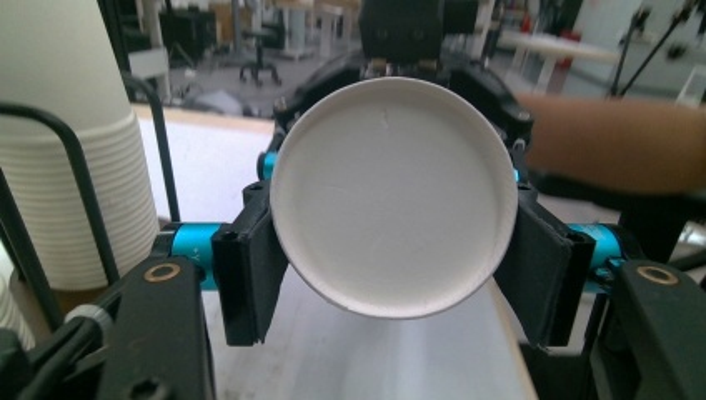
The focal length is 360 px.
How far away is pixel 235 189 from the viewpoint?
0.380 meters

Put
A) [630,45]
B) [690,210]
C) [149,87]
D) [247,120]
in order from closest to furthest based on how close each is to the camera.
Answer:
[149,87] < [690,210] < [247,120] < [630,45]

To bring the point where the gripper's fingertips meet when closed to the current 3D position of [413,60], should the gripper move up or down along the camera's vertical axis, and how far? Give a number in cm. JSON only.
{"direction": "up", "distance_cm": 8.0}

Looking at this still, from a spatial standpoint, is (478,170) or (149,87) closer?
(478,170)

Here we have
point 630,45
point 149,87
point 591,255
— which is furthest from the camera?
point 630,45

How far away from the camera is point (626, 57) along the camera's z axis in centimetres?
208.5

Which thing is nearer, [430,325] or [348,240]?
[348,240]

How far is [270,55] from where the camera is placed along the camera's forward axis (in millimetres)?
3894

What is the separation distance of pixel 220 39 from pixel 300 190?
4370mm

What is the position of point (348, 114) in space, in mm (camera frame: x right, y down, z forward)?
(-1, -21, 88)

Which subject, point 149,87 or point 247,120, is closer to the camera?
point 149,87

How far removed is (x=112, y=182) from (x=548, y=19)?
4.144m

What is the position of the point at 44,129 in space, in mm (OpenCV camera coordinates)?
(-152, -35, 176)

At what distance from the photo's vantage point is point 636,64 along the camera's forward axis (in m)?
2.062

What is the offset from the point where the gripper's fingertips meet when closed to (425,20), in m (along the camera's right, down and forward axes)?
(0.024, -0.091, 0.055)

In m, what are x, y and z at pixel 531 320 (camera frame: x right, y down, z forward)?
(0.041, 0.028, 0.083)

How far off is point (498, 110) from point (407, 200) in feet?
0.393

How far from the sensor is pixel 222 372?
0.200 metres

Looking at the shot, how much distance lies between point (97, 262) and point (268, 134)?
1.113ft

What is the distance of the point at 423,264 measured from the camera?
8.4 centimetres

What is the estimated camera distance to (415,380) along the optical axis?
208 mm

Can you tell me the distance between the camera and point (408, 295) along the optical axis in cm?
8.4

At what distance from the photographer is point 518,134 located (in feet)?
0.577

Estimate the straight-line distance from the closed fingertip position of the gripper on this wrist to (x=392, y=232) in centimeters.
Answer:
2.8

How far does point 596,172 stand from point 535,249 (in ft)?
0.965

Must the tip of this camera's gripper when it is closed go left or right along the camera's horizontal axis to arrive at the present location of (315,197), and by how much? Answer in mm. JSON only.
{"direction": "left", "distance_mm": 19}
